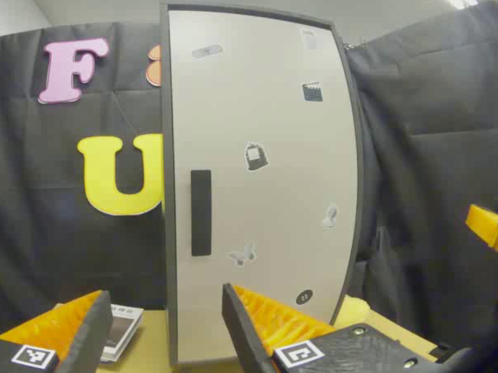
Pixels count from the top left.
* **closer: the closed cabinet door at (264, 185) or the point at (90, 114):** the closed cabinet door at (264, 185)
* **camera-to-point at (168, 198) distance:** 409 millimetres
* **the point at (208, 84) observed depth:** 418 millimetres
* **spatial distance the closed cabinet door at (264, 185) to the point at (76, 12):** 3108 millimetres
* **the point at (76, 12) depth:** 1792 millimetres
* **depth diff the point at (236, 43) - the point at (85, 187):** -429 millimetres
